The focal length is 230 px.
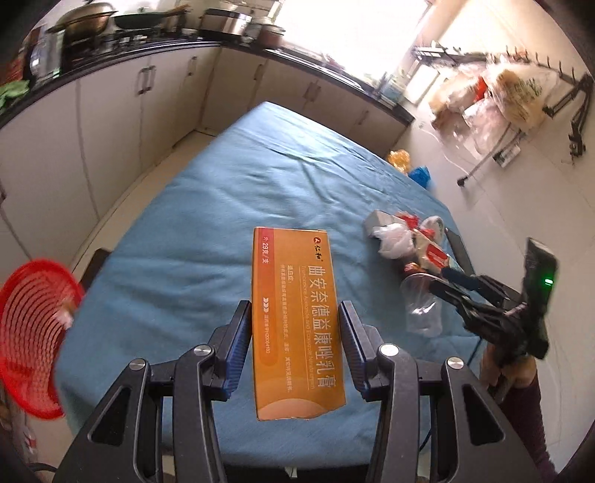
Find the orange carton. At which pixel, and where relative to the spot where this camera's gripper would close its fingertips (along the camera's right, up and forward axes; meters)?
[296, 320], offset (0.000, 0.000, -0.025)

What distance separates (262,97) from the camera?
4.396ft

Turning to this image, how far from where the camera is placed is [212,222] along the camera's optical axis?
238 millimetres

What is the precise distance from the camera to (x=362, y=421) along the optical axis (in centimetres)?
16.9

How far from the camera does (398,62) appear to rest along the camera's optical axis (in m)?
1.29

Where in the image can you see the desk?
(208, 208)

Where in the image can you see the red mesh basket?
[32,334]

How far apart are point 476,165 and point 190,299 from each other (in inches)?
42.42

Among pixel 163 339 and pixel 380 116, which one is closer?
pixel 163 339

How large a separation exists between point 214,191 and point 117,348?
20.9 cm

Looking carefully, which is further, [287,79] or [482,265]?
[287,79]

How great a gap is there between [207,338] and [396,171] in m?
0.67

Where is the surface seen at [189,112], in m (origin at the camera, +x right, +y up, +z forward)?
(-0.727, 0.919, 1.240)

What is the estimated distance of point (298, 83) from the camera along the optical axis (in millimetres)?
1249

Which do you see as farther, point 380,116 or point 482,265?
point 380,116

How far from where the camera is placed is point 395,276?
0.32m

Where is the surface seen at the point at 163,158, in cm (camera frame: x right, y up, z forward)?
(-85.7, 57.5, 121.9)

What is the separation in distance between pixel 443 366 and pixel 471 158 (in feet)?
3.53

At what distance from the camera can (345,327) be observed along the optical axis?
96mm

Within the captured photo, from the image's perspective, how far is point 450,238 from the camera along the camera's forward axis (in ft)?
1.70
